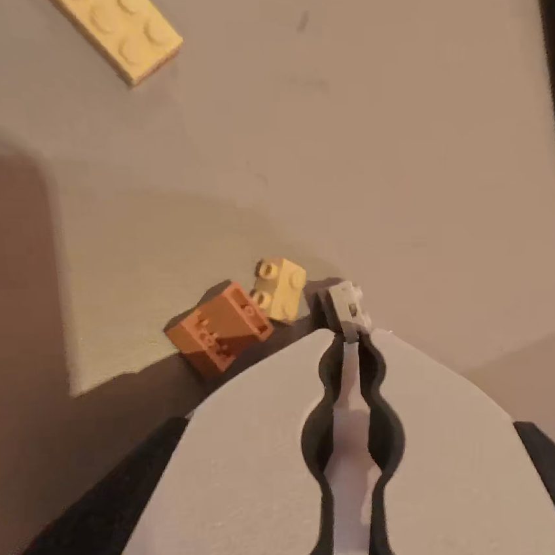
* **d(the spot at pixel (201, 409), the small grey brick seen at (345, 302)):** 6.1 cm
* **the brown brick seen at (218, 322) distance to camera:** 13.8 cm
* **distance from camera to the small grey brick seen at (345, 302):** 14.6 cm
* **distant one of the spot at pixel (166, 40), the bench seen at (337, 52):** the bench seen at (337, 52)
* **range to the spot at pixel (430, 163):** 17.1 cm
